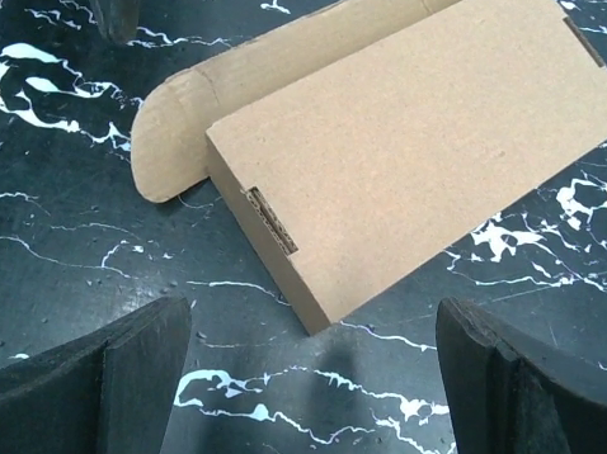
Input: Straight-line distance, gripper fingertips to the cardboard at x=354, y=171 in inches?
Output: 2.9 in
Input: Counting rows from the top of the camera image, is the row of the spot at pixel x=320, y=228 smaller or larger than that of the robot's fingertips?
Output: smaller
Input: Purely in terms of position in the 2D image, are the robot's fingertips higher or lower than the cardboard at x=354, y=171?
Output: lower
